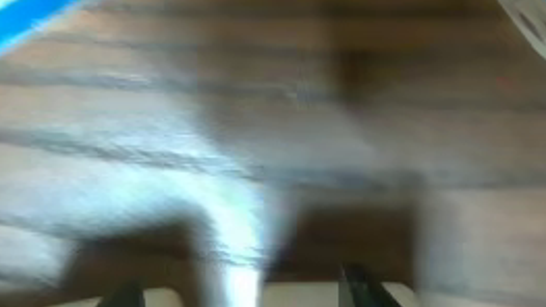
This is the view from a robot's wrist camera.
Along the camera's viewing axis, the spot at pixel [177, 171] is 5.0 inches out.
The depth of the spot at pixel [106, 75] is 4.8 inches.
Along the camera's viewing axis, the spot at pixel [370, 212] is 5.1 inches out.
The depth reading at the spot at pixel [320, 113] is 4.8 inches.
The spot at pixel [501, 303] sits 5.3 inches from the camera.
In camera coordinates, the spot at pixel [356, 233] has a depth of 5.1 inches.
